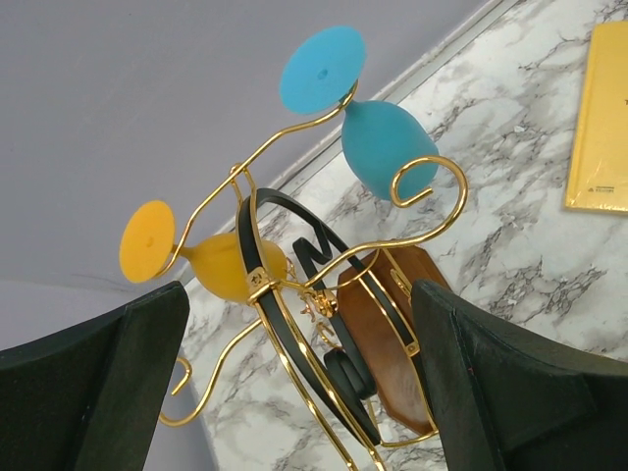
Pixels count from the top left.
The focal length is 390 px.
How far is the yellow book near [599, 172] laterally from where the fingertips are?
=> Right 29.9 cm
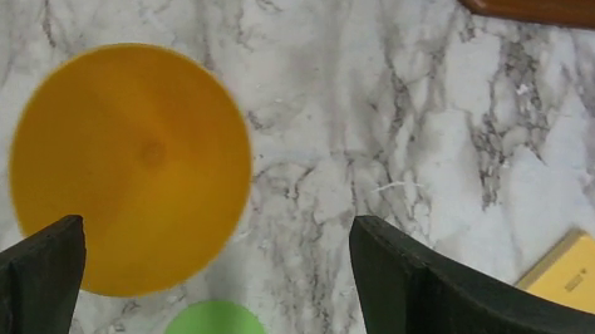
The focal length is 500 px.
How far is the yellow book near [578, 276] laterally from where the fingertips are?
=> Right 25.4 cm
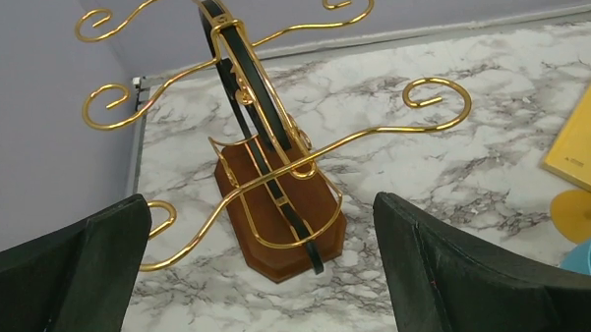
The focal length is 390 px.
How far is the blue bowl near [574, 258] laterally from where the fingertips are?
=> Right 24.7 cm
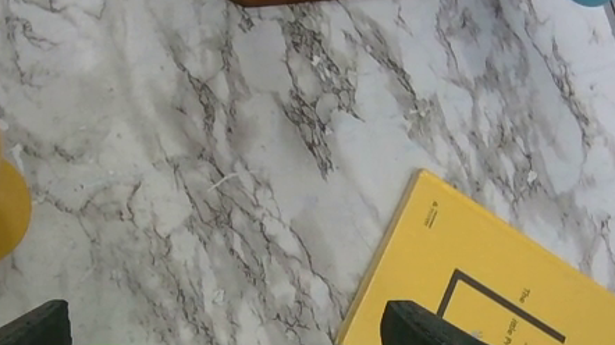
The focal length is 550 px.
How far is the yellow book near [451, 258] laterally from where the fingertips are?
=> Right 15.6 cm
